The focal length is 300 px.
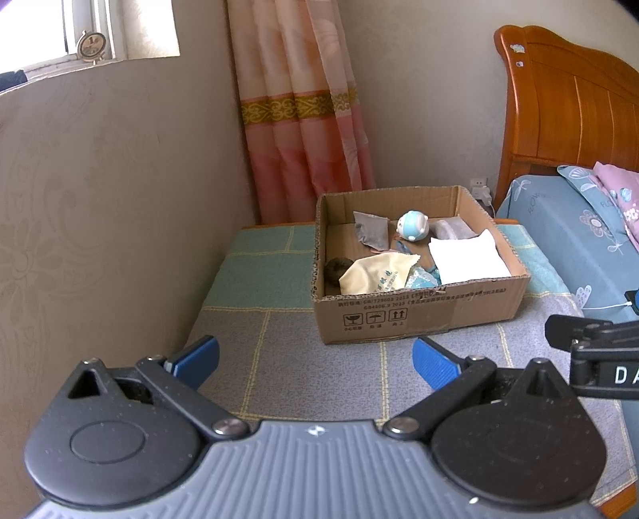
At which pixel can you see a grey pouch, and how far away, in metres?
[371,231], 0.454 metres

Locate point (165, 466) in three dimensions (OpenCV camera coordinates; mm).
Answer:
(-29, 39, 43)

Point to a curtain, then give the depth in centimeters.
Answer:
[303, 119], 67.6 centimeters

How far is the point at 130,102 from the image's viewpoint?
27.3cm

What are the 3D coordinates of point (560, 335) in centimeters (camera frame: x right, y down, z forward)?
(13.3, 3.6, 11.8)

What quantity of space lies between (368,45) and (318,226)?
88.2cm

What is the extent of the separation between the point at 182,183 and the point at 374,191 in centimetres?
31.4

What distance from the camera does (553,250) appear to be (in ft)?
2.31

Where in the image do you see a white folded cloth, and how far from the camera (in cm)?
(467, 258), 38.4 cm

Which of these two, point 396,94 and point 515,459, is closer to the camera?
point 515,459

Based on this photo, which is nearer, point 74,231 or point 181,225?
point 74,231

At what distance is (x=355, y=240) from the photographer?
0.48 metres

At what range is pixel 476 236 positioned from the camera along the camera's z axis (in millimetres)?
411

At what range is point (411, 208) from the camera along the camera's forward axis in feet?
1.64

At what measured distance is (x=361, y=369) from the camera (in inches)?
12.40

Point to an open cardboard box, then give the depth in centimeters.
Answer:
(419, 315), 31.2 centimeters

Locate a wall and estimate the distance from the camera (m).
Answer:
(100,223), 0.247 m

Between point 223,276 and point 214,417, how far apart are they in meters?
0.43

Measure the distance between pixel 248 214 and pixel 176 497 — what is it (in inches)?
29.53

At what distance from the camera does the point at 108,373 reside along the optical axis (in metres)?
0.07

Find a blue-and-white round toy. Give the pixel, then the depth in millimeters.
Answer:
[413, 226], 426 millimeters

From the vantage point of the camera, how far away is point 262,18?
52.0cm

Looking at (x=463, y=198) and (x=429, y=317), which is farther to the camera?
(x=463, y=198)
